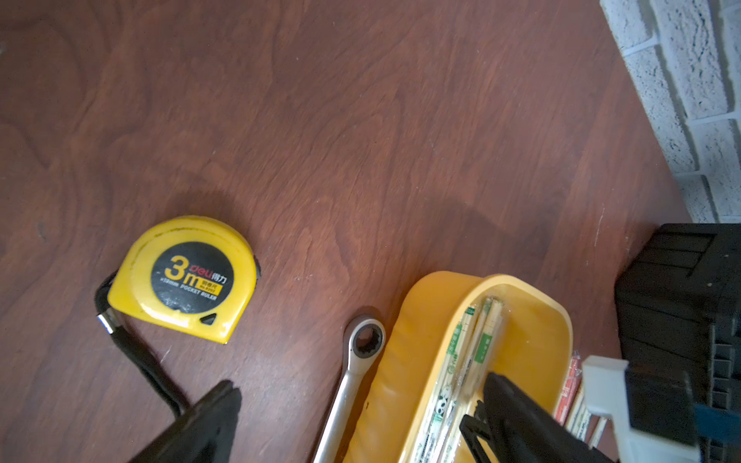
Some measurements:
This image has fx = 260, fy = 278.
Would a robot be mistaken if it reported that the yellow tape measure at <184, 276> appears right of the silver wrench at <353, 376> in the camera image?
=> yes
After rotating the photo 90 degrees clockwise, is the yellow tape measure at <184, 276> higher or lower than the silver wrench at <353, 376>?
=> higher
